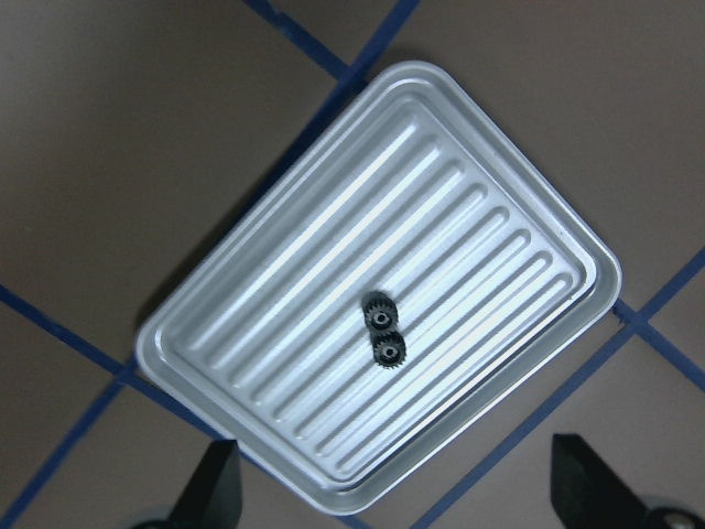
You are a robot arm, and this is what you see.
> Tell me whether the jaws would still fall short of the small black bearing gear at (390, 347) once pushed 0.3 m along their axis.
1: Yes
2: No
2
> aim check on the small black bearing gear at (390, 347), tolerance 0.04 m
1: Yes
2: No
1
